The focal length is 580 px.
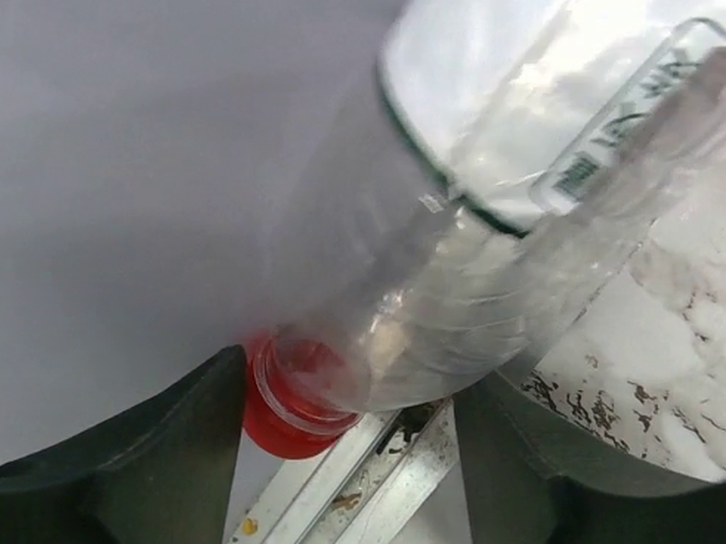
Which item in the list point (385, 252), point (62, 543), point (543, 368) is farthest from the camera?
point (543, 368)

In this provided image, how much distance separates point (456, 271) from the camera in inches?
4.01

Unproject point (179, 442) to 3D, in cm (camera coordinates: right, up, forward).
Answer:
(-3.1, -2.9, 9.7)

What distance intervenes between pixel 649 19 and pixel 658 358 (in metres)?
0.072

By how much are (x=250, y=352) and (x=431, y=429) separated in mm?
52

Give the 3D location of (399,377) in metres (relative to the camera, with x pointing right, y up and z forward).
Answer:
(0.008, -0.022, 0.122)

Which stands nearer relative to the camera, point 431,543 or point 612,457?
point 612,457

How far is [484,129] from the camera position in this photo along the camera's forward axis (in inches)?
3.56

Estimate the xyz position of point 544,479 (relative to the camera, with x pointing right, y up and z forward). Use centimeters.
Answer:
(2.2, -2.5, 6.9)

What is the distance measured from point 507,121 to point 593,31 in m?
0.017

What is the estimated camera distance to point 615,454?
80 mm

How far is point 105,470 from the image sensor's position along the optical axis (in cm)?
7.3

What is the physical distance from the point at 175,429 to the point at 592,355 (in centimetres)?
9.0

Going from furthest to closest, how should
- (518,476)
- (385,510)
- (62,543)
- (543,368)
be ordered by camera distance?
(385,510), (543,368), (518,476), (62,543)

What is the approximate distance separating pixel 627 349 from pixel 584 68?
67 millimetres

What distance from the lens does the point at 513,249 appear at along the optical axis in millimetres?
97

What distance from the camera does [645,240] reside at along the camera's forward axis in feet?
0.406

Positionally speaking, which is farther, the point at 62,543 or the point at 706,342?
the point at 706,342

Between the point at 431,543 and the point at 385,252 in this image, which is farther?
the point at 431,543

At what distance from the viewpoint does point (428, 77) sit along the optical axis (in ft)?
0.306

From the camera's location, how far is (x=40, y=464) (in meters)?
0.078

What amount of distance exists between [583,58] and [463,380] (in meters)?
0.069

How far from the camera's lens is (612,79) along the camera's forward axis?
0.273 feet
